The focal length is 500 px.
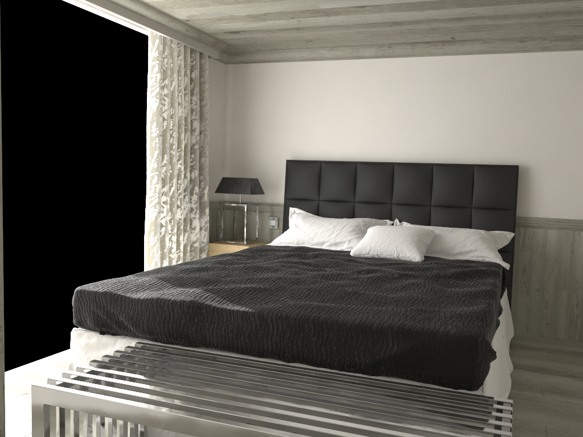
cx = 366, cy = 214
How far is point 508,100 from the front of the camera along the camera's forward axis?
15.6 feet

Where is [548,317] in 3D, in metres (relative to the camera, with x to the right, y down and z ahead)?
(1.74, 0.98, 4.75)

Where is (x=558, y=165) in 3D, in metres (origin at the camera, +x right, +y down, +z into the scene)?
(1.80, -0.46, 4.67)

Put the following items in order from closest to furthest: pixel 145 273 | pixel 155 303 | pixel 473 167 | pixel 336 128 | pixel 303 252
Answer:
pixel 155 303
pixel 145 273
pixel 303 252
pixel 473 167
pixel 336 128

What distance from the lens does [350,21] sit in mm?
4272

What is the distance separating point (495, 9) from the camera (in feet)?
12.7

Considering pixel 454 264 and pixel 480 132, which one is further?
pixel 480 132

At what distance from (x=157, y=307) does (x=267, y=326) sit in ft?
2.05

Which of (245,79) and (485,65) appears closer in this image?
(485,65)

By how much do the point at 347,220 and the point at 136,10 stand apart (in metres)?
2.50

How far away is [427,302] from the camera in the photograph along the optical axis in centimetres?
263

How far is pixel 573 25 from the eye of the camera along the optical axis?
4177mm

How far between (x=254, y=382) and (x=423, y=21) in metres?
3.30

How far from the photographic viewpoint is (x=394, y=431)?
5.61 feet

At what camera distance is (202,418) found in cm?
175

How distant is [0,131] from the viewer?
620 mm

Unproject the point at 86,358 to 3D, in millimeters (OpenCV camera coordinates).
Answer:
(-1508, 777, 2685)

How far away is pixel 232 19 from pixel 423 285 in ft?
9.60

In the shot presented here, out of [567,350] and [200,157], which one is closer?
[567,350]

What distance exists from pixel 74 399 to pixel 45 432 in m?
0.23

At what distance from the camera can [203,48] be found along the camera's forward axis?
4909mm

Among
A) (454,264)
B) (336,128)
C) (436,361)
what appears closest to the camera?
(436,361)

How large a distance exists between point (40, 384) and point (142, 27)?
10.4ft
